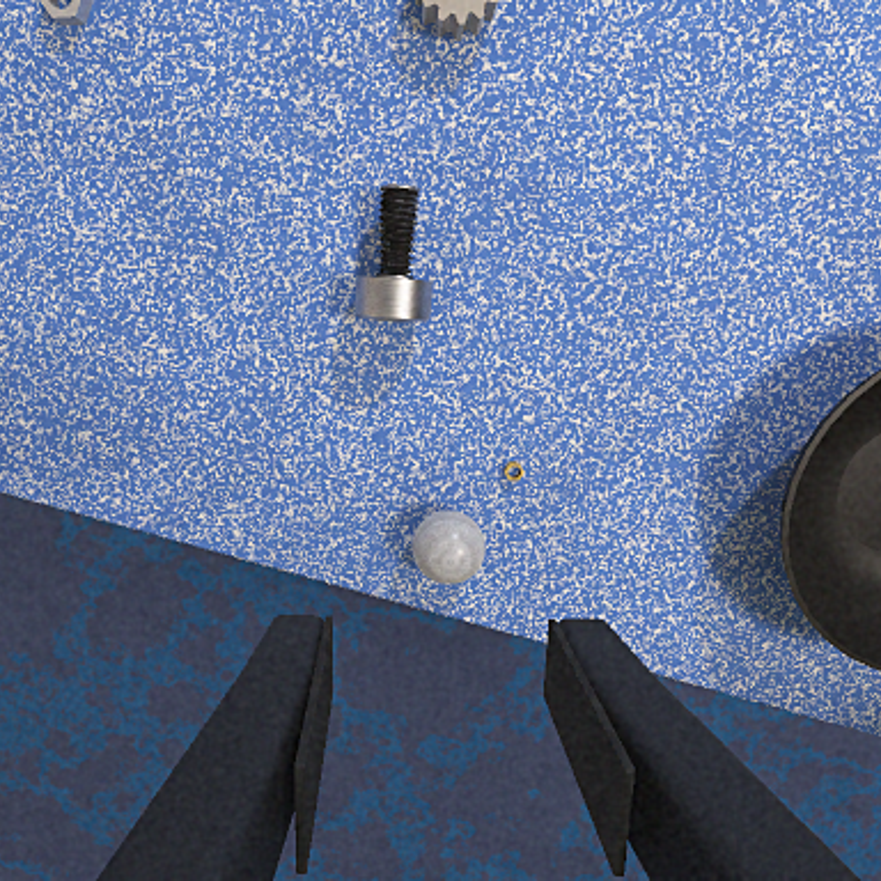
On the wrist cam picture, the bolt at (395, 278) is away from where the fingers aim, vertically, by 7.5 cm up.
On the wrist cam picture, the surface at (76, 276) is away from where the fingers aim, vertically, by 7.8 cm up.
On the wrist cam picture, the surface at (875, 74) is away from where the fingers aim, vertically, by 17.1 cm up.
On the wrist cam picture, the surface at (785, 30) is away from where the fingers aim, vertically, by 19.0 cm up.
